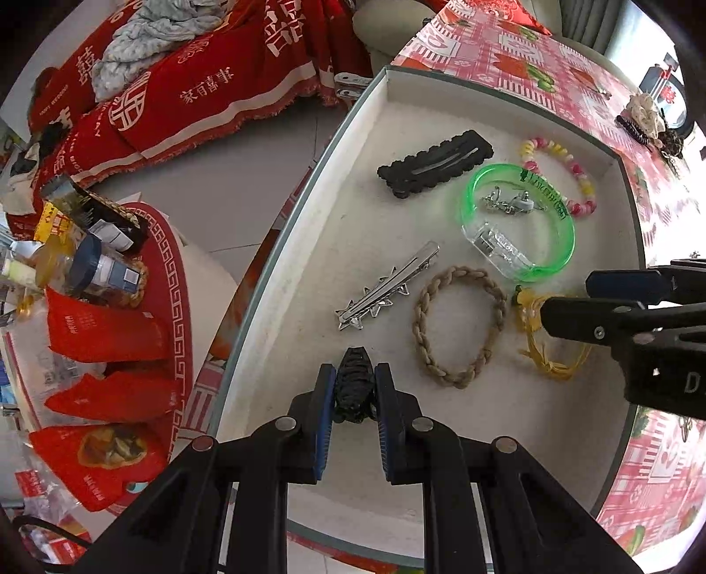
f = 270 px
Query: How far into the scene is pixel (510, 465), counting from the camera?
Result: ~6 centimeters
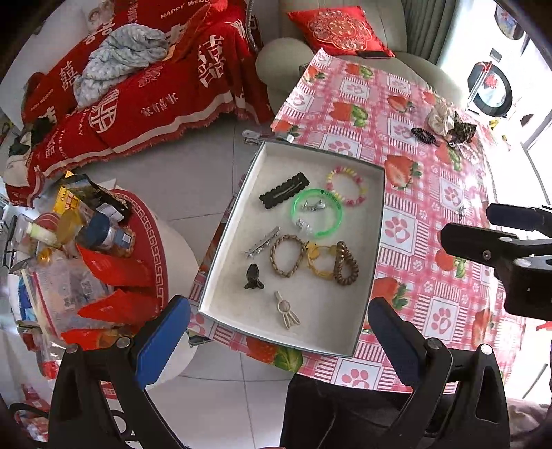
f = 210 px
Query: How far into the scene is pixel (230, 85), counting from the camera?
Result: ~79 centimeters
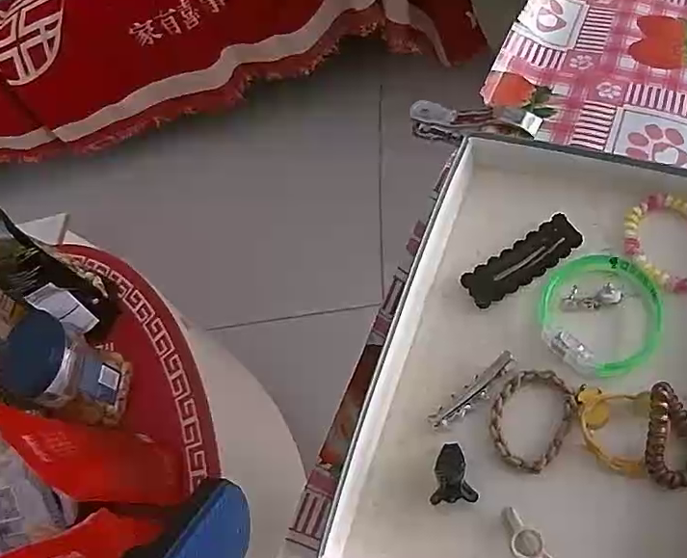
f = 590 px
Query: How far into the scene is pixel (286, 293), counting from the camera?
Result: ~108 centimeters
